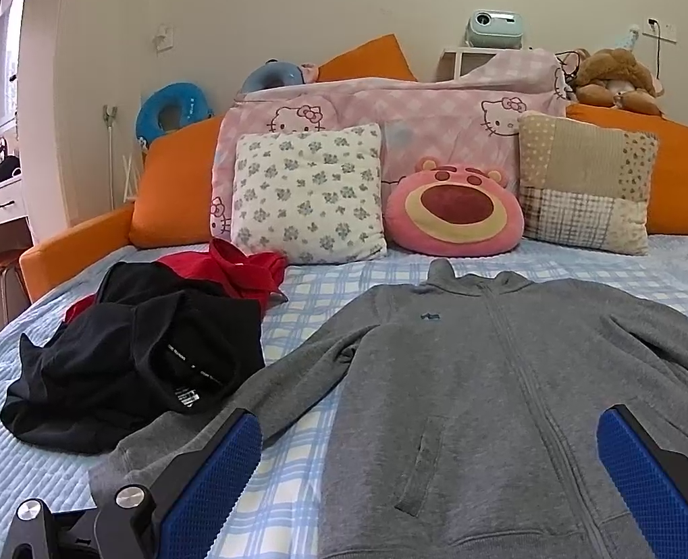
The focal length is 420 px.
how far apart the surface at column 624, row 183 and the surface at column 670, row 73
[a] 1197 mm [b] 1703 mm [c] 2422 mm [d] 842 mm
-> d
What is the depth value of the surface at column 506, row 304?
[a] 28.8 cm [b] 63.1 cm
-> b
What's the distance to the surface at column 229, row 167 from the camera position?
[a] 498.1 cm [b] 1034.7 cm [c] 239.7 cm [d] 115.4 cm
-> d
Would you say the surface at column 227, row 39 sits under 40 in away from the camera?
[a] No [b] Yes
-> a
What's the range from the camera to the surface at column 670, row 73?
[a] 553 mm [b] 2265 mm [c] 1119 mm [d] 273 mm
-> c
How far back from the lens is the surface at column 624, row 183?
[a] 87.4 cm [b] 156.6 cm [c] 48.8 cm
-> a
